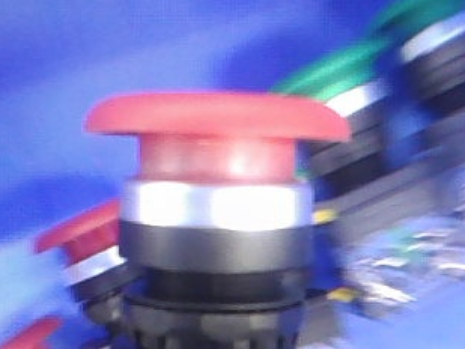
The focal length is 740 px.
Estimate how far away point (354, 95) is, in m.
0.243
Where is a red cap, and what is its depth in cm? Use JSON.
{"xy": [199, 136], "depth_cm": 10.2}
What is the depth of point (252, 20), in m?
0.244
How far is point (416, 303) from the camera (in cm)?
26.8
